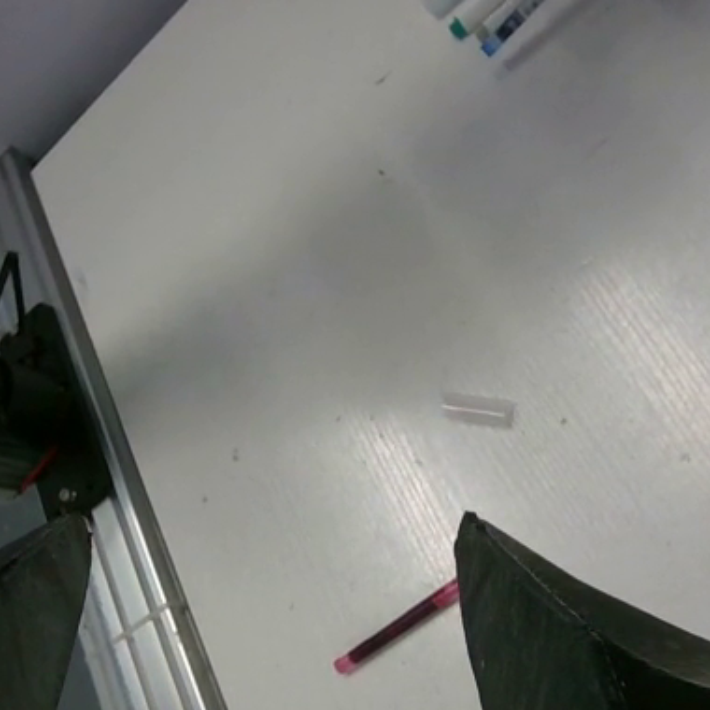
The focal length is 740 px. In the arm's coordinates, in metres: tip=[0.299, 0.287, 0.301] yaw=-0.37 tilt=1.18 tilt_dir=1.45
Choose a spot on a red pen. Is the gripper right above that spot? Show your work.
Red pen: at (397, 630)
Spot straight below the gripper: (571, 586)
Error right in the image ~ -0.100 m
Error up in the image ~ -0.024 m
Image right, in the arm's axes = (cos(yaw), sin(yaw)) = (cos(-0.37), sin(-0.37)) = (0.932, -0.362)
Image up, in the arm's axes = (-sin(yaw), cos(yaw)) = (0.362, 0.932)
Move = error right * image right + error up * image up = -0.100 * (0.932, -0.362) + (-0.024) * (0.362, 0.932) = (-0.102, 0.014) m
Goal = tip + move = (0.299, 0.287) + (-0.102, 0.014) = (0.197, 0.301) m
Length of the move = sqrt((-0.102)**2 + 0.014**2) = 0.103 m
Lined up (within 0.02 m)? 0.103 >= 0.02, so no
